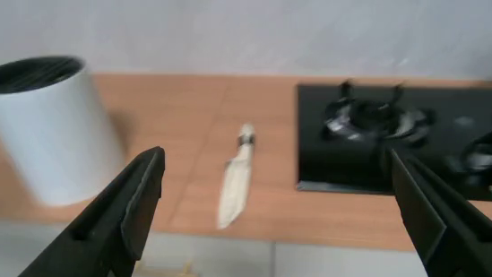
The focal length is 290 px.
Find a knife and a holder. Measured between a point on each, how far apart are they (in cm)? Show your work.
Knife: pixel (236, 177), depth: about 49.2 cm
Holder: pixel (48, 125), depth: about 40.0 cm
Gap across the image: about 26.3 cm
Depth gap = 49.2 - 40.0 = 9.2 cm
Distance = sqrt(gap across the image^2 + depth gap^2) = sqrt(26.3^2 + 9.2^2) = 27.9 cm
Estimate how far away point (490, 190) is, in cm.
47.6
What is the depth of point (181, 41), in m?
0.840
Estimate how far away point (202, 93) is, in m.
0.758
